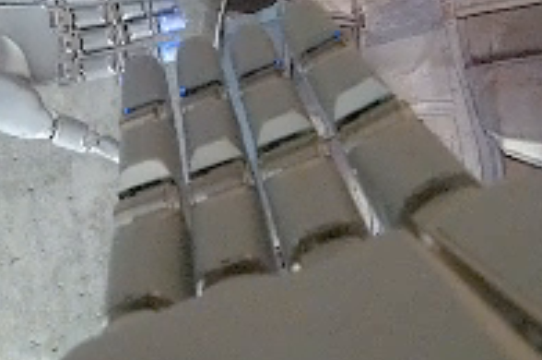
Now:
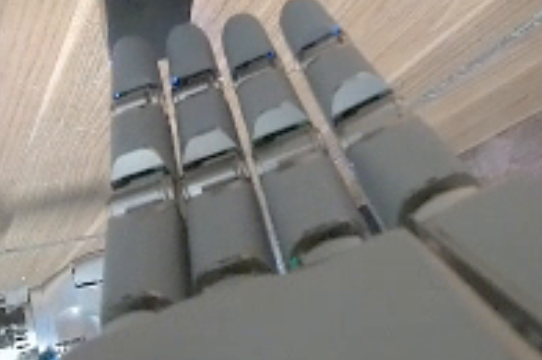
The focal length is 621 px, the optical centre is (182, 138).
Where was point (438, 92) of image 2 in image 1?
out of view
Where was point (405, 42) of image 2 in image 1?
out of view
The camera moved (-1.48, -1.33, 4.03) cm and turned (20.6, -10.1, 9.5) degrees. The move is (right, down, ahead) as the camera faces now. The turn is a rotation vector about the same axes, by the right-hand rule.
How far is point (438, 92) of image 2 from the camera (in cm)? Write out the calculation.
In image 1: out of view, so can't triangulate
Estimated depth ≈ 56.4 cm
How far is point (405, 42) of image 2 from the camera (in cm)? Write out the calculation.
In image 1: out of view, so can't triangulate
Estimated depth ≈ 44.0 cm
